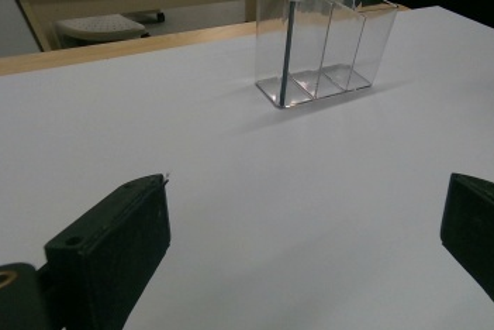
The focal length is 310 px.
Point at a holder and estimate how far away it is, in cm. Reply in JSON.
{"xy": [341, 48], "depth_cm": 28.8}
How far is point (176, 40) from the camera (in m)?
0.447
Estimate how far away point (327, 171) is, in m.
0.247
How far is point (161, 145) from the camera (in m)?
0.254
